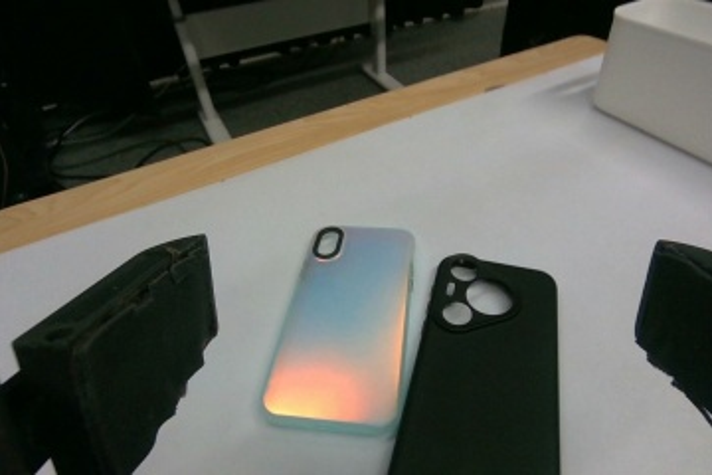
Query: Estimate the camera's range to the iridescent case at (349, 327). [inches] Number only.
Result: 10.1
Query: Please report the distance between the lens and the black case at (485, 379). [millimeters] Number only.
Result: 229
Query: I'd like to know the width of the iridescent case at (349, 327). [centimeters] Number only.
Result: 7.4
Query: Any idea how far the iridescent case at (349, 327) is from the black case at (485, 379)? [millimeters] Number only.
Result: 83
